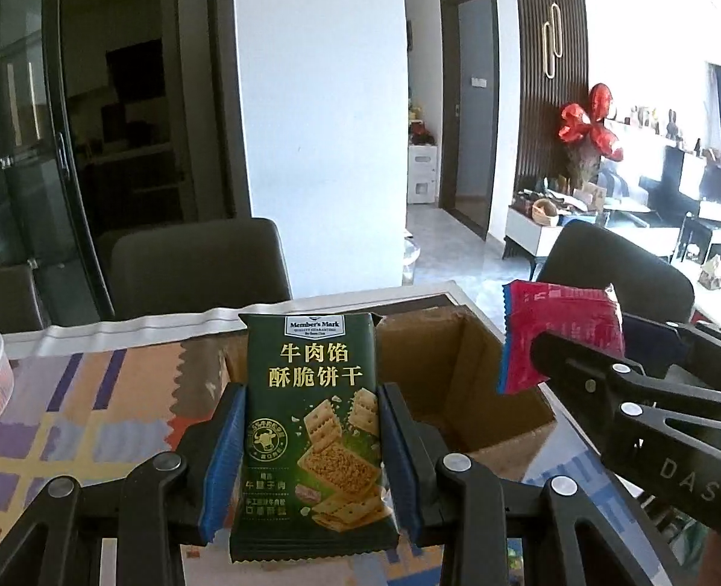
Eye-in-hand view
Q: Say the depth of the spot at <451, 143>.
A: Depth: 3275 mm.
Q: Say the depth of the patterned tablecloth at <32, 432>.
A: Depth: 325 mm.
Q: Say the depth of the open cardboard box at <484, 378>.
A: Depth: 327 mm.
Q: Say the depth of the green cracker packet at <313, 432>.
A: Depth: 107 mm.
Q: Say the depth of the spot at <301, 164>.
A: Depth: 1241 mm.
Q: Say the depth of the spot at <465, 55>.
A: Depth: 2819 mm.
